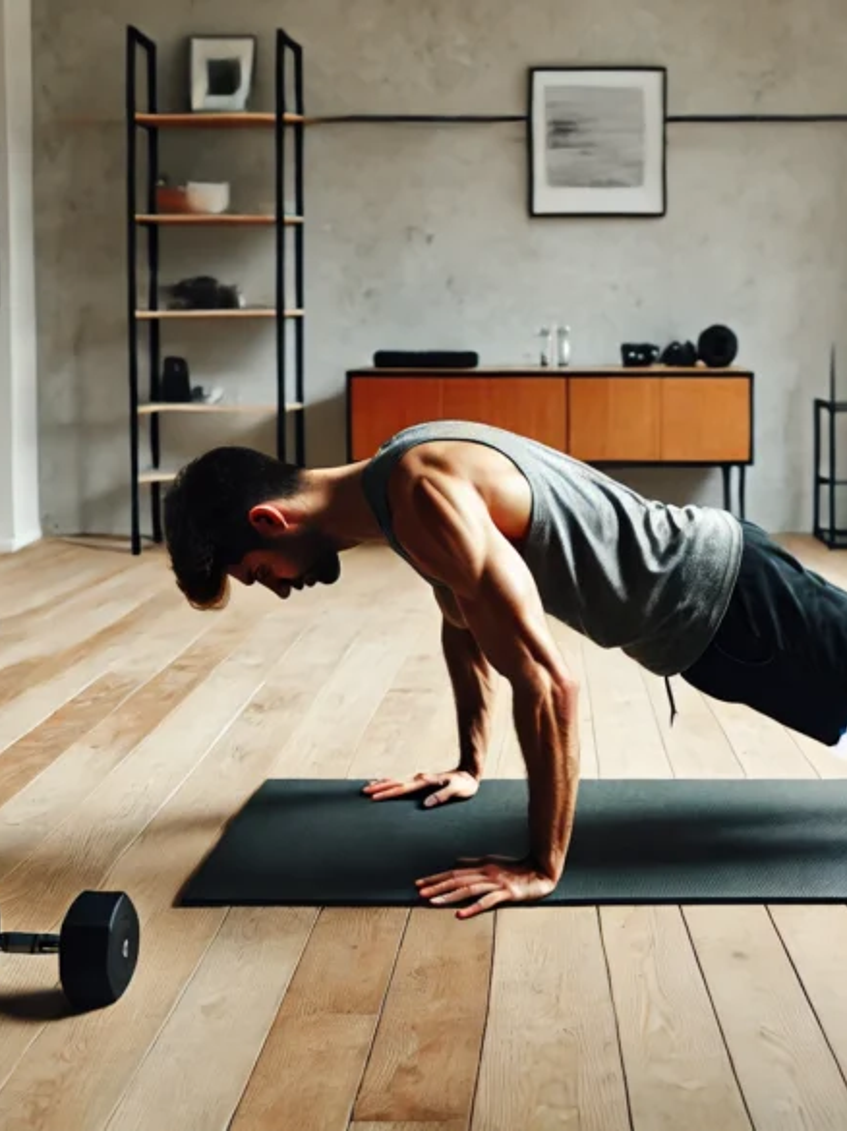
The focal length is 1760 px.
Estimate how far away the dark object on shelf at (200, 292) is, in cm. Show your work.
Edge pixels: (167, 292), (240, 292)
Real size ≈ 29.0 cm
Size in pixels = 240 − 167 = 73 px
Distance = focal length × real size ÷ size in pixels = 1760 × 29.0 ÷ 73 = 699.2 cm
